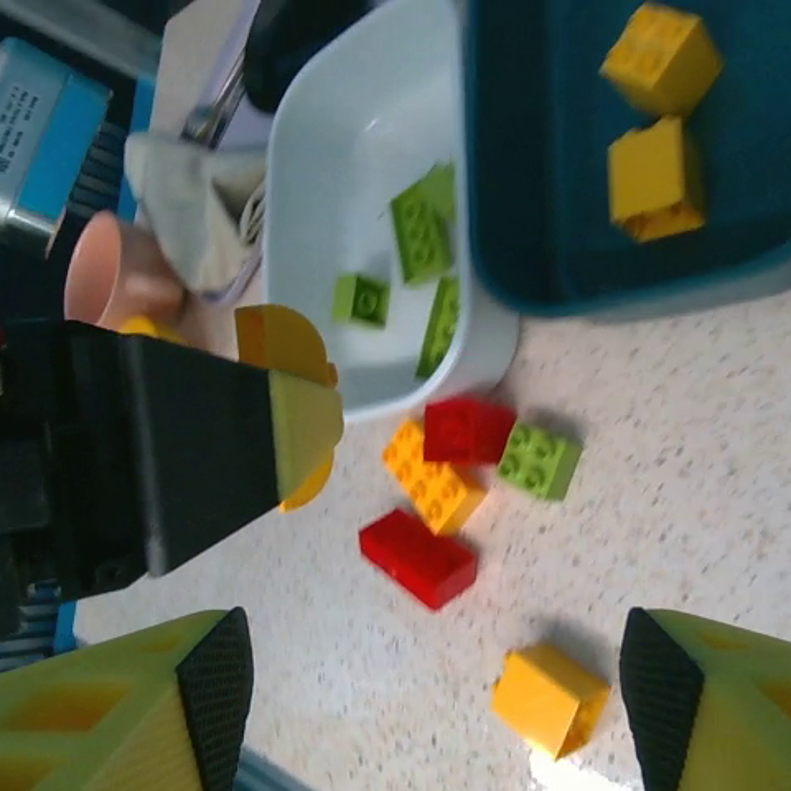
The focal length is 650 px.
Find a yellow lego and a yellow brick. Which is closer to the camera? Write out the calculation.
Yellow lego: at (663, 65), depth: about 27.9 cm
Yellow brick: at (444, 493), depth: about 35.1 cm
Compare the depths: 27.9 < 35.1
Closer: yellow lego
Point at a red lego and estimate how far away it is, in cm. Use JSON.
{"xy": [435, 567], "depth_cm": 34.3}
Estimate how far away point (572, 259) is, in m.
0.340
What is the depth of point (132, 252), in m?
0.562
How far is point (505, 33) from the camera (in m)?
0.345
